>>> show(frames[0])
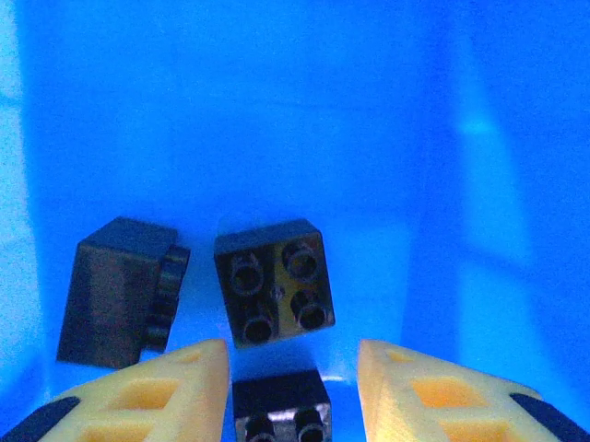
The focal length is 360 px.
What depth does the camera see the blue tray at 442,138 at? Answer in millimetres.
119 millimeters
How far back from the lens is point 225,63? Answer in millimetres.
109 millimeters
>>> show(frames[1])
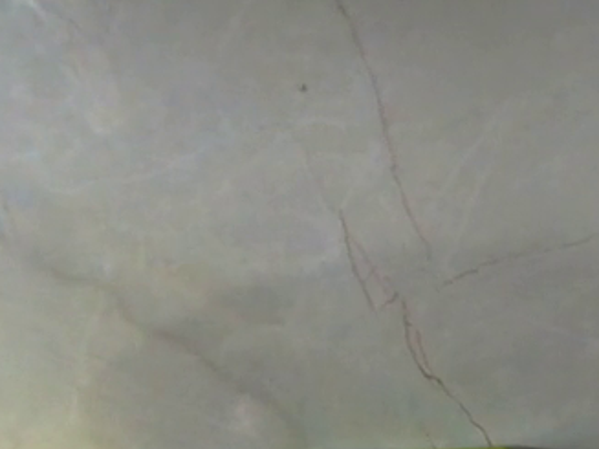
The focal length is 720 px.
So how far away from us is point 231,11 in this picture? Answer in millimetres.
71 millimeters
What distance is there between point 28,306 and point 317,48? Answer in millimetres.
47 millimeters
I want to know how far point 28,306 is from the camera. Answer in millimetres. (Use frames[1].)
87 millimeters
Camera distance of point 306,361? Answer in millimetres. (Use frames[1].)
86 millimeters
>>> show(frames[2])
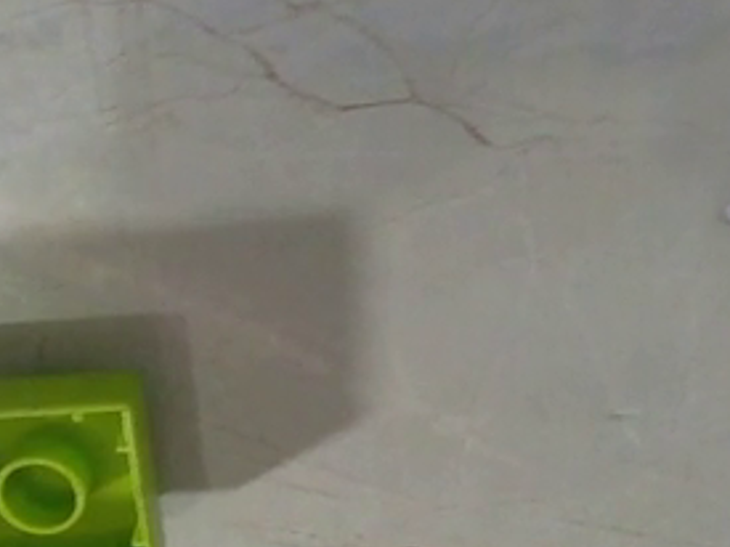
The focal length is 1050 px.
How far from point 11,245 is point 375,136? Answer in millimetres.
52 millimeters
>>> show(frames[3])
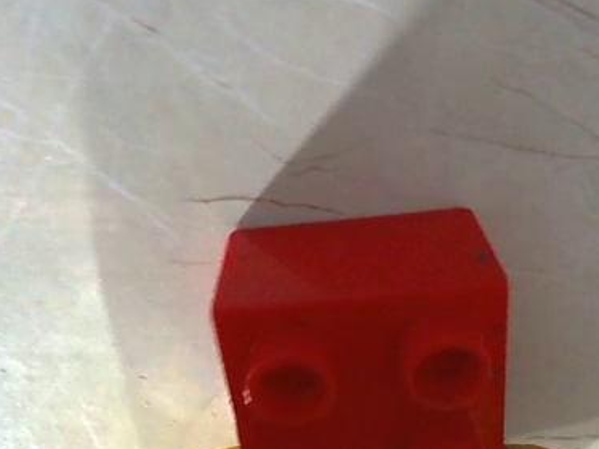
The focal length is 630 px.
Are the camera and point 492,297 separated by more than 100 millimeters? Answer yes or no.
no
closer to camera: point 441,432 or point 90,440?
point 441,432
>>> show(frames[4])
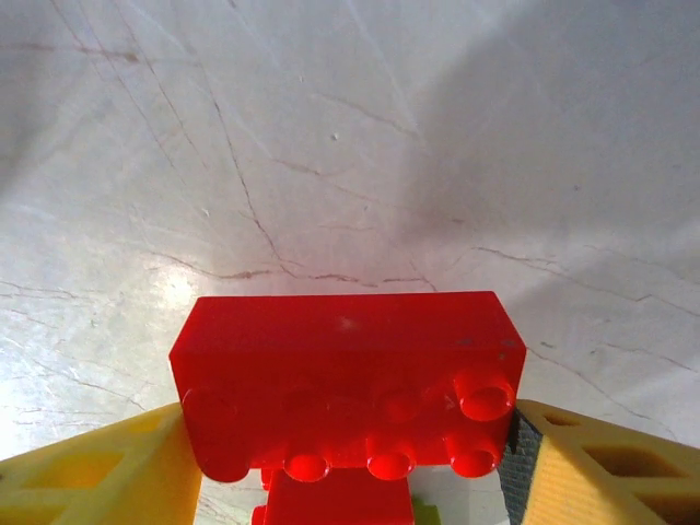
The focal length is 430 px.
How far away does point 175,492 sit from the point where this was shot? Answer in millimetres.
77 millimeters
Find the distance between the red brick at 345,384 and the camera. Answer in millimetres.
79 millimeters
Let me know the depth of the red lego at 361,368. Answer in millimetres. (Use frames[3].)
69 millimeters
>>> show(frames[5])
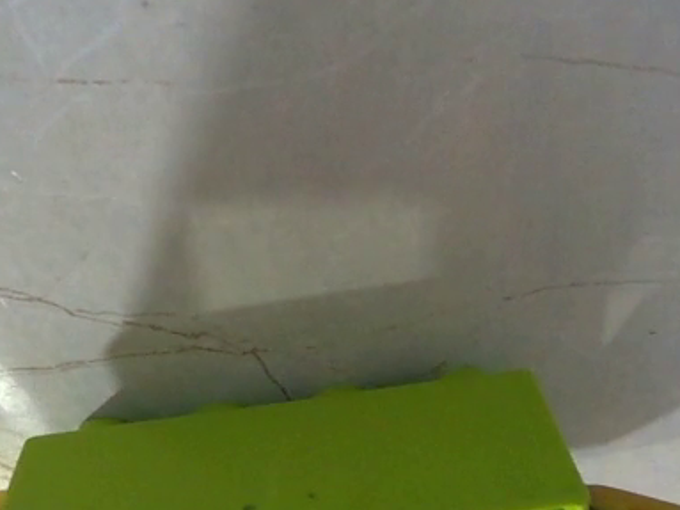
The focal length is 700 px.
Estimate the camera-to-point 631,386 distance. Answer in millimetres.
96 millimeters
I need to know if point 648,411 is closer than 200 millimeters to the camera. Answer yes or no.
yes
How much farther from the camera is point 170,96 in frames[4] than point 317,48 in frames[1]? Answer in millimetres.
21 millimeters
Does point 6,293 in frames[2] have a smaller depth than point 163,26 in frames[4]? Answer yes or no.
no
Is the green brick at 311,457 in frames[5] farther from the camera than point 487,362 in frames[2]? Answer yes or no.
no
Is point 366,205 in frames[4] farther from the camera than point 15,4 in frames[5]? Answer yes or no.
yes
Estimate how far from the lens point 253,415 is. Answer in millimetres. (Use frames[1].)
90 millimeters
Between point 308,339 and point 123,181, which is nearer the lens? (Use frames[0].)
point 123,181
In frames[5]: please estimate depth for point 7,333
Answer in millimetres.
81 millimeters
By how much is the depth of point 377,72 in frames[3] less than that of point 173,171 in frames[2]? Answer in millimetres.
66 millimeters
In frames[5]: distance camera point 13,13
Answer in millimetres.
61 millimeters
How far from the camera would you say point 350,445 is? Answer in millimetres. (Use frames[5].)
80 millimeters
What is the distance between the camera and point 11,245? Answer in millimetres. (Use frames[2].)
142 millimeters
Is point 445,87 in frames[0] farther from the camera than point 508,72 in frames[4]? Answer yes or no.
yes
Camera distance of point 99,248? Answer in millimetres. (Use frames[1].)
83 millimeters
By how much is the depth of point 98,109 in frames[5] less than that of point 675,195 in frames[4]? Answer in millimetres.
36 millimeters
